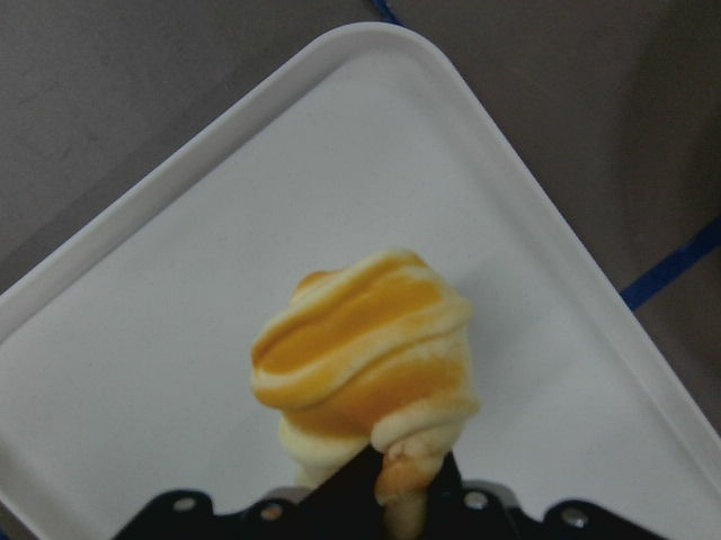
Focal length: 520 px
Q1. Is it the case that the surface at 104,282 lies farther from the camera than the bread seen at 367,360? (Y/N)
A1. Y

